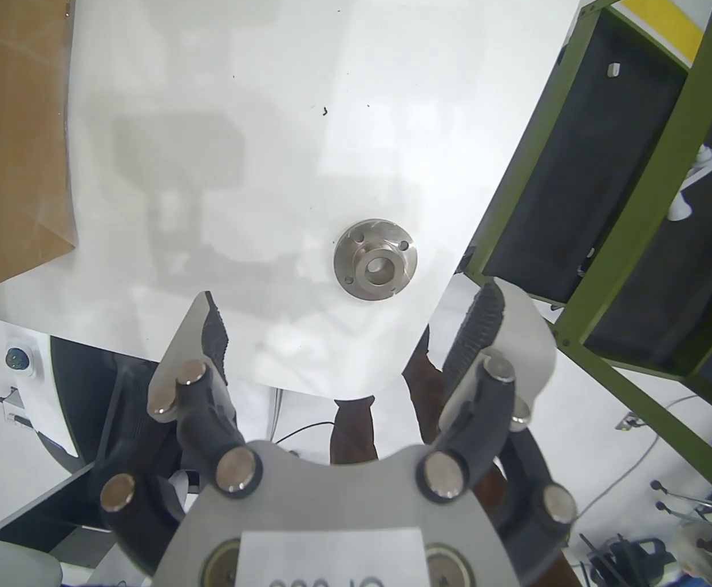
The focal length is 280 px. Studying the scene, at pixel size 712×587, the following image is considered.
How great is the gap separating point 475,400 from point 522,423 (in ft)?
0.06

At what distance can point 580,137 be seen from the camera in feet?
2.01

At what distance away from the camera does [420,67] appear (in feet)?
0.48

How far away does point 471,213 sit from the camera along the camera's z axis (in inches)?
7.22

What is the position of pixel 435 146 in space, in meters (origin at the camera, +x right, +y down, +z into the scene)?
(0.047, -0.089, 0.164)

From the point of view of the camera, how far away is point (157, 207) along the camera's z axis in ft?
0.54

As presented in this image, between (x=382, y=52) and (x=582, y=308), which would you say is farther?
(x=582, y=308)

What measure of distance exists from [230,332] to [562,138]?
80.1cm

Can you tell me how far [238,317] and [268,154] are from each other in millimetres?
116

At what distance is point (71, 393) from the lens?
0.54 m

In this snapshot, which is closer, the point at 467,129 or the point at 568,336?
the point at 467,129

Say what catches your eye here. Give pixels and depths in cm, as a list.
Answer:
- metal flange (376,260): 18.1 cm

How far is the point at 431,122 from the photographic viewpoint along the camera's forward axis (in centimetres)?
15.8

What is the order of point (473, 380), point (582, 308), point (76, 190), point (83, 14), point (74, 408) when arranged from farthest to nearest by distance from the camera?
1. point (74, 408)
2. point (582, 308)
3. point (76, 190)
4. point (83, 14)
5. point (473, 380)

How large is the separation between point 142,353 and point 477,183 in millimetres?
276

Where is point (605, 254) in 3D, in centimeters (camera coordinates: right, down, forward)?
(39.8, -6.2, 42.8)

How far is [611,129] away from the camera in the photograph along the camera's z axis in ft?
2.01

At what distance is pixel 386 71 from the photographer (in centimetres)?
14.5
